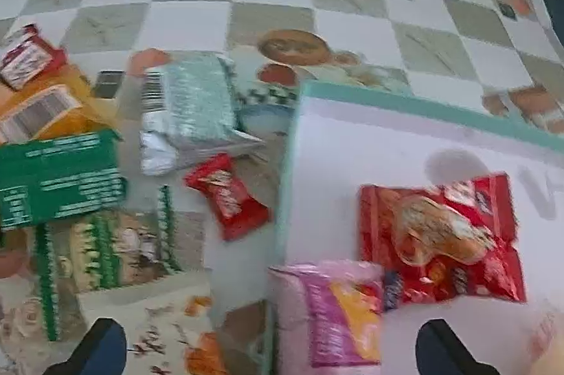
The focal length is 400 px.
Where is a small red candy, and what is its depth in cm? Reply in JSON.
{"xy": [228, 195], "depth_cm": 20.3}
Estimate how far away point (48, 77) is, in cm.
20.9
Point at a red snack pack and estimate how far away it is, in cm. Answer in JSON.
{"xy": [442, 244], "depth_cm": 17.6}
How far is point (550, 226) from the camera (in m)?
0.226
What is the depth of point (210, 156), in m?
0.219
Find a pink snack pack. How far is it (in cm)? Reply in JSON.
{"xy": [332, 373], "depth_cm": 14.2}
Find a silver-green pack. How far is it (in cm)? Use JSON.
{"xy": [190, 108], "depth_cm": 20.8}
